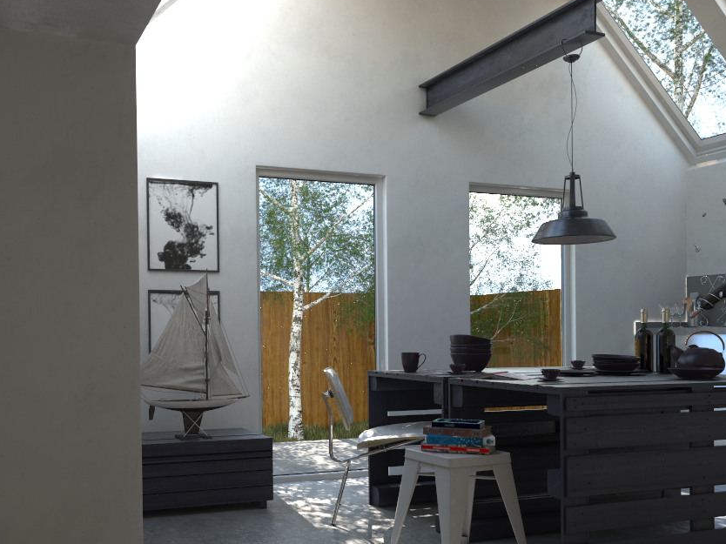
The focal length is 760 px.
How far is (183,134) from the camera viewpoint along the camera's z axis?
4.85 metres

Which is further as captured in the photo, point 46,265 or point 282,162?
point 282,162

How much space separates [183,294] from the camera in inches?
170

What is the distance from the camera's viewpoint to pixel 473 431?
3.27 meters

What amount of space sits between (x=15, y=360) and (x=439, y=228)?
3645 mm

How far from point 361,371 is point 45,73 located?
324 cm

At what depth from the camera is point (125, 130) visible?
2897 millimetres

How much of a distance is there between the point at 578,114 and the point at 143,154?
11.5ft

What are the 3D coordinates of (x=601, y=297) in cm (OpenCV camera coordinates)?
(186, 22, 640)

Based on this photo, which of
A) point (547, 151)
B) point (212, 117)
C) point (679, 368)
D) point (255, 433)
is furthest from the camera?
point (547, 151)

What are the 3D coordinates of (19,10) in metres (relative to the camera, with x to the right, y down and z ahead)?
(-1.17, -0.90, 2.58)

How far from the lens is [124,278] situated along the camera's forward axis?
2.85m

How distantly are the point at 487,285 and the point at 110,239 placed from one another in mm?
3683

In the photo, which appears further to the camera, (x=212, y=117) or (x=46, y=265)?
(x=212, y=117)

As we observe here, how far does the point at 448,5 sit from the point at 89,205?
3883mm

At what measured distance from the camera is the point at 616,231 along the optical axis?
6.52m

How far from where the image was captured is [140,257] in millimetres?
4650

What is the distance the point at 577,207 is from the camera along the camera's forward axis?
173 inches

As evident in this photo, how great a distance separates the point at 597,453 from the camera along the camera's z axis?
4062 mm

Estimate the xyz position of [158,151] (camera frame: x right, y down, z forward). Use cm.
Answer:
(-128, -77, 476)

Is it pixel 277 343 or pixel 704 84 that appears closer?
pixel 277 343

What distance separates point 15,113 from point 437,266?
139 inches

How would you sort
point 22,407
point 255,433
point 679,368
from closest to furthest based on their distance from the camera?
point 22,407
point 679,368
point 255,433
